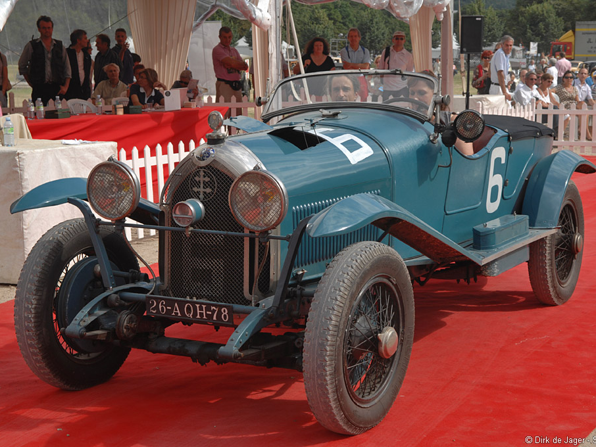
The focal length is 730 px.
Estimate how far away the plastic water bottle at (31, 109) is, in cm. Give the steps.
Endpoints: (30, 100), (30, 119)
Real span: about 24.9 cm
Span in pixels = 119 - 100 = 19 px
Depth = focal length * real span / span in pixels = 730 * 24.9 / 19 = 956.7 cm
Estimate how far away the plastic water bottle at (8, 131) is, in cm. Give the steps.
Endpoints: (8, 116), (9, 146)
Real span: about 25.4 cm
Span in pixels = sqrt((9 - 8)^2 + (146 - 116)^2) = 30 px
Depth = focal length * real span / span in pixels = 730 * 25.4 / 30 = 618.1 cm
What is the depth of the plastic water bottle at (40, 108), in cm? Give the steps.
Endpoints: (38, 98), (41, 119)
Real span: about 27.4 cm
Span in pixels = sqrt((41 - 38)^2 + (119 - 98)^2) = 21 px
Depth = focal length * real span / span in pixels = 730 * 27.4 / 21 = 952.5 cm
